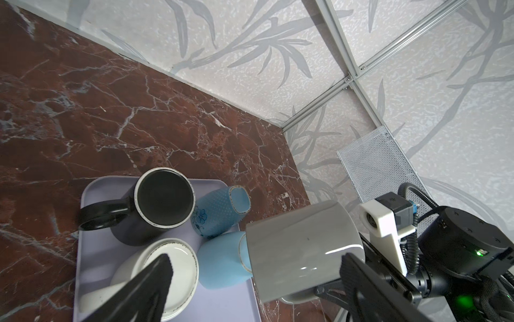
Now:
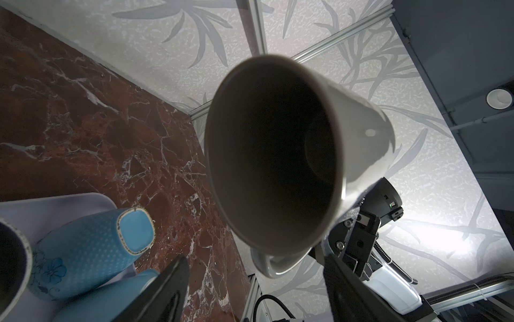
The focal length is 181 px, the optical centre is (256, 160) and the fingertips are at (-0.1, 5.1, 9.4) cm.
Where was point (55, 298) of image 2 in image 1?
[202, 234]
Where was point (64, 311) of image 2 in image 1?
[205, 243]
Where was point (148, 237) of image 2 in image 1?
[247, 206]
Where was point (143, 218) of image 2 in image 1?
[243, 193]
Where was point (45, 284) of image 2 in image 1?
[198, 223]
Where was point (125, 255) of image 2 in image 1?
[234, 213]
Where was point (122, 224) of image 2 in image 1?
[232, 193]
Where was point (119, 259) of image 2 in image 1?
[231, 214]
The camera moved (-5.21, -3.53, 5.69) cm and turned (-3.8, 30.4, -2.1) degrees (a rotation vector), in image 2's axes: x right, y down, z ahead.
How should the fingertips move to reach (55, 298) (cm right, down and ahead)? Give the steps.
Same point in image 1: (202, 234)
Lens distortion: small
Corrected for the turn = (202, 234) rotated by (3.8, -30.4, 2.1) degrees = (62, 242)
Parallax in y = 242 - 298 = -56 px
Pixels from centre = 242 - 160 = 82 px
Depth = (focal length * move down - pixels from centre * move ahead) / parallax = (181 * (-3.53) - 82 * 5.69) / (-56) = (-638.93 - 466.58) / (-56) = -1105.51 / (-56) = 19.7 cm
Right of the camera: about -22.1 cm
Down from the camera: about 14.1 cm
From the fingertips = (right, down, depth) - fingertips = (-22.1, 14.1, 19.7) - (-0.1, 5.1, 9.4) = (-22.0, 9.0, 10.3) cm
Would closing now pinch that exact spot? no
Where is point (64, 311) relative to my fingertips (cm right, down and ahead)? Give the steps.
Same point in image 1: (205, 243)
Lens distortion: small
Corrected for the turn = (205, 243) rotated by (3.8, -30.4, 2.1) degrees = (68, 253)
Parallax in y = 253 - 311 = -58 px
Pixels from centre = 253 - 160 = 93 px
Depth = (focal length * move down - pixels from centre * move ahead) / parallax = (181 * (-3.53) - 93 * 5.69) / (-58) = (-638.93 - 529.17) / (-58) = -1168.1 / (-58) = 20.1 cm
Right of the camera: about -21.5 cm
Down from the camera: about 15.7 cm
From the fingertips = (right, down, depth) - fingertips = (-21.5, 15.7, 20.1) - (-0.1, 5.1, 9.4) = (-21.4, 10.6, 10.7) cm
Would closing now pinch that exact spot? no
